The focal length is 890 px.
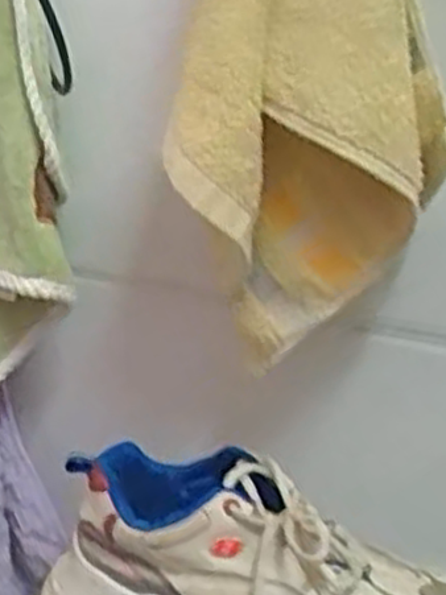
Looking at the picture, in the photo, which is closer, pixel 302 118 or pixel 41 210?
pixel 302 118

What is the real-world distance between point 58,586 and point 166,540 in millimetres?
87

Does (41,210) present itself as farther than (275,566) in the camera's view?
Yes

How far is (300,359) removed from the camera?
70.3cm

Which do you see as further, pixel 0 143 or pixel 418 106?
pixel 0 143

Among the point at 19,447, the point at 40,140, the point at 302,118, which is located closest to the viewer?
the point at 302,118

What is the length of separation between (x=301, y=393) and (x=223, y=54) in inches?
12.12

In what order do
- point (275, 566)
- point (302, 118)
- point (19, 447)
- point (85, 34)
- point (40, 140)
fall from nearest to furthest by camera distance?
point (302, 118) < point (275, 566) < point (40, 140) < point (85, 34) < point (19, 447)

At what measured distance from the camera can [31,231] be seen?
0.63 m

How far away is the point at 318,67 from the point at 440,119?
0.07 metres

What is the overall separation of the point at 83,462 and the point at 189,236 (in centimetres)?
22.3

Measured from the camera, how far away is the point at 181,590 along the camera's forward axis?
541 millimetres

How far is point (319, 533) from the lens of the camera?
1.752 feet

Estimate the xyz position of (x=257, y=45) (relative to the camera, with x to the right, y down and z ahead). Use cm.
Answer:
(2.0, -14.2, 49.5)

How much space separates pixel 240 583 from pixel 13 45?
379 millimetres

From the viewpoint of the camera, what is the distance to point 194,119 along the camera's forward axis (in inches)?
19.70

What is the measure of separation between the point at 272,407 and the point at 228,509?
0.19 meters

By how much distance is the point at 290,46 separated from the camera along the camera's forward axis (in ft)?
1.61

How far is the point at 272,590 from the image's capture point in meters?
0.54

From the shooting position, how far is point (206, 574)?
21.00 inches

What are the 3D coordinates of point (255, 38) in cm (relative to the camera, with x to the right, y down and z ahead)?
(1.8, -14.5, 49.3)

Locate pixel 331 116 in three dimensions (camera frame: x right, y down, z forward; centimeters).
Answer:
(5.8, -9.8, 48.3)

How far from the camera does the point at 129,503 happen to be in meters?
0.55
